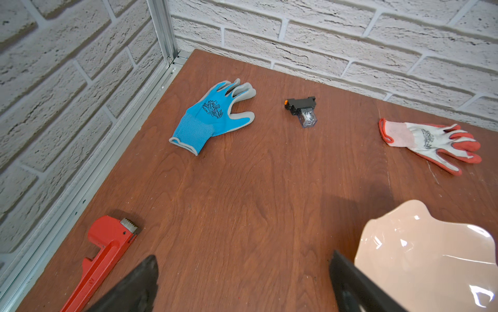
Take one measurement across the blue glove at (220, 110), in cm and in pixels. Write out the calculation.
Real size ~ 22.0 cm
Opposite edges: (170, 141), (255, 90)
Apparent size = sqrt((255 - 170)**2 + (141 - 90)**2) = 99 px
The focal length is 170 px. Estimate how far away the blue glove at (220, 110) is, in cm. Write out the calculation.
Depth = focal length * real size / apparent size = 170 * 22.0 / 99 = 37.8 cm
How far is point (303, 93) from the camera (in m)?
0.459
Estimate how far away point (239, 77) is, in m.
0.464
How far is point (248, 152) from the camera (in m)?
0.358
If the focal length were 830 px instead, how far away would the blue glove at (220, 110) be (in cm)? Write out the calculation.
Depth = focal length * real size / apparent size = 830 * 22.0 / 99 = 184.4 cm
